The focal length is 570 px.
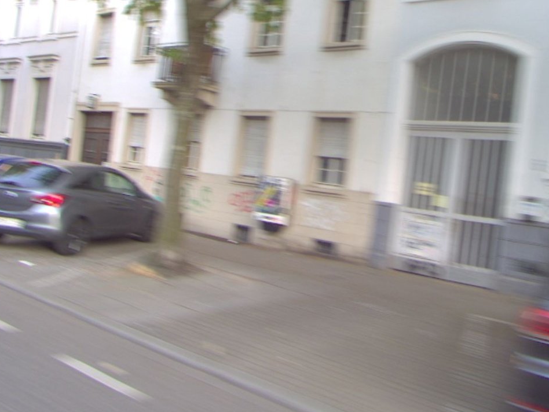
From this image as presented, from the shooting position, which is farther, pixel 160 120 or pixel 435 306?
pixel 160 120

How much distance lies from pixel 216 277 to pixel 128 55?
11.7 m

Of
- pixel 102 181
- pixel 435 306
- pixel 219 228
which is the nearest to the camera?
pixel 435 306

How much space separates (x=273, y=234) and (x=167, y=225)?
5202mm

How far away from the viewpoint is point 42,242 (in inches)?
427

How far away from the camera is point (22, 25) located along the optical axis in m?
23.4

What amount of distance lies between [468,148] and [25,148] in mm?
17395

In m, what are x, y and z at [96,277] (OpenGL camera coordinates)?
(-2.38, -0.94, -8.12)

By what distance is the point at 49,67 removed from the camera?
21.6 metres

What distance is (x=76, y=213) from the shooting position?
9704mm

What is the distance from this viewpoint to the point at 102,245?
437 inches

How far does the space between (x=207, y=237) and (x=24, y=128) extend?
38.6 feet

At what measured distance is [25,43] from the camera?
23183mm

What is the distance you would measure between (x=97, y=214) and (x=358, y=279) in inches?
183

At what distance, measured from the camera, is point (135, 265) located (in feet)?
30.0

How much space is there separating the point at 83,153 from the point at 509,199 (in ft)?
49.3

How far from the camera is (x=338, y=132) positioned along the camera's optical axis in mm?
12658

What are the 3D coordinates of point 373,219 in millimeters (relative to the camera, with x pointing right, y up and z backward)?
(2053, -278, -11695)

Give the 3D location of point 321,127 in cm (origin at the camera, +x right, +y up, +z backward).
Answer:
(109, 173, -1300)

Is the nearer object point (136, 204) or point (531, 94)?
point (531, 94)

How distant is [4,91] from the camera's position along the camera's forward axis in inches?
960

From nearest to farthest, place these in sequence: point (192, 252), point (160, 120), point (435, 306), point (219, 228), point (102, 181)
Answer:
point (435, 306), point (102, 181), point (192, 252), point (219, 228), point (160, 120)

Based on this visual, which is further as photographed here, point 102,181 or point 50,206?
point 102,181
